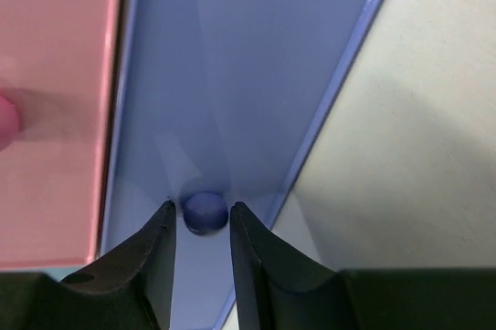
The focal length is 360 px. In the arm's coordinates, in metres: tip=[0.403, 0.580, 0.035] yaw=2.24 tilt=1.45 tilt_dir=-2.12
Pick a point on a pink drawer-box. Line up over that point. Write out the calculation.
Pink drawer-box: pixel (15, 9)
Going straight down, the gripper lands at: (203, 207)
Gap right in the picture ≈ 0.053 m (as if seen from straight overhead; perspective puts the point's pixel left of the landing spot)
Gap up in the picture ≈ 0.037 m
Picture right, in the arm's axes = (cos(yaw), sin(yaw)) = (cos(2.24), sin(2.24)) = (-0.620, 0.784)
Picture up, in the arm's axes = (-sin(yaw), cos(yaw)) = (-0.784, -0.620)
Move = gap right × picture right + gap up × picture up = 0.053 × (-0.620, 0.784) + 0.037 × (-0.784, -0.620) = (-0.062, 0.019) m
New position = tip + move = (0.403, 0.580) + (-0.062, 0.019) = (0.341, 0.599) m
Length of the move = √((-0.062)² + 0.019²) = 0.065 m
Lined up before the move (within 0.02 m)? 0.065 ≥ 0.02, so no
